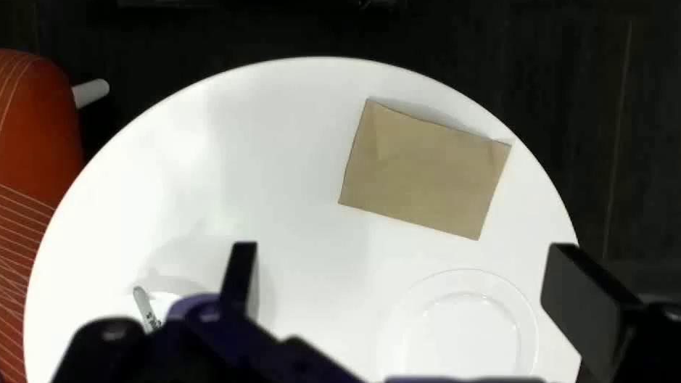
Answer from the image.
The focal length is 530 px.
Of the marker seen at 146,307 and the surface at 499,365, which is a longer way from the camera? surface at 499,365
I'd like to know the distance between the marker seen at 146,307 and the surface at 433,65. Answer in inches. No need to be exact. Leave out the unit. 39
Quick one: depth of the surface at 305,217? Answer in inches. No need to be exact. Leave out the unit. 21
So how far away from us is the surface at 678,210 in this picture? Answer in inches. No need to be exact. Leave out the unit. 57
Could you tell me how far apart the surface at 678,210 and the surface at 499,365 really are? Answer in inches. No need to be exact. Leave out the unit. 43
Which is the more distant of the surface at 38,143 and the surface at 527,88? surface at 527,88
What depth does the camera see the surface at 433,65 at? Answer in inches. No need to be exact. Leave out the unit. 51
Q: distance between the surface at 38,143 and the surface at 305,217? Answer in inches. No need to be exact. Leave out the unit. 18
